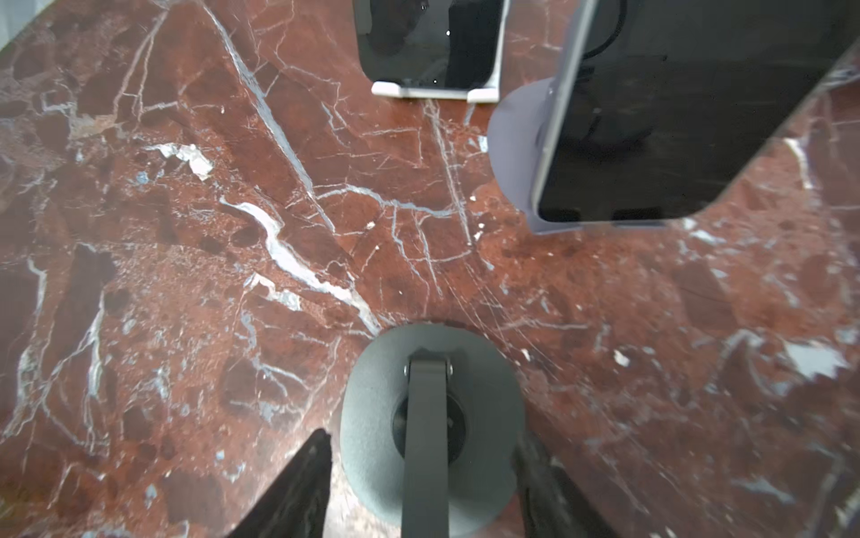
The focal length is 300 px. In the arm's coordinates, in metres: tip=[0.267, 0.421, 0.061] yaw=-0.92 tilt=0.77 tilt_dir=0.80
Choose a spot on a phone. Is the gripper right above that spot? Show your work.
Phone: at (682, 79)
Going straight down, the gripper lands at: (430, 418)
Gap right in the picture ≈ 0.080 m
Gap up in the picture ≈ 0.095 m
Picture right, in the arm's axes = (cos(yaw), sin(yaw)) = (cos(-0.92), sin(-0.92)) = (0.606, -0.796)
Picture up, in the arm's axes = (-sin(yaw), cos(yaw)) = (0.796, 0.606)
Move = gap right × picture right + gap up × picture up = 0.080 × (0.606, -0.796) + 0.095 × (0.796, 0.606) = (0.124, -0.006) m
Goal = tip + move = (0.267, 0.421) + (0.124, -0.006) = (0.391, 0.415) m
Length of the move = √(0.124² + (-0.006)²) = 0.124 m
Lined up (within 0.02 m)? 0.124 ≥ 0.02, so no
